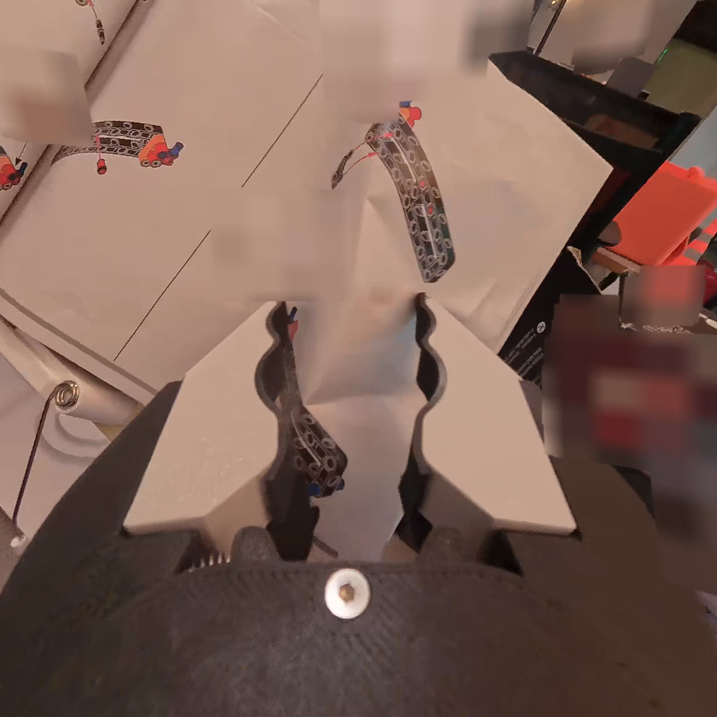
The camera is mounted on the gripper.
### is the camera less than 6.6 centimeters away from the spot at (509,249)
nope

### What's the depth to the spot at (185,265)? I need it in centimetres. Tell me briefly.
15.0 centimeters from the camera.

### Compare the depth of the spot at (185,29) and the spot at (596,138); which is closer to the camera? Tell me briefly.
The spot at (185,29) is the nearer one.

### Please tell me the depth of the spot at (507,146) as seen from the camera. I need it in centimetres. Tell me briefly.
Looks like 14.5 centimeters.

### what is distance of the spot at (25,251) to the camera
I need it in centimetres. Tell me briefly.
15.7 centimeters from the camera.

### does the spot at (522,323) sit further than 10 centimeters away from the lens
yep

### how far away is the spot at (596,138) from the spot at (507,146)
I need it in centimetres. Tell me briefly.
About 78.4 centimeters.

### Tell me the distance between the spot at (25,251) and the spot at (185,29). I need it in centimetres. Tell me briefly.
Around 12.4 centimeters.

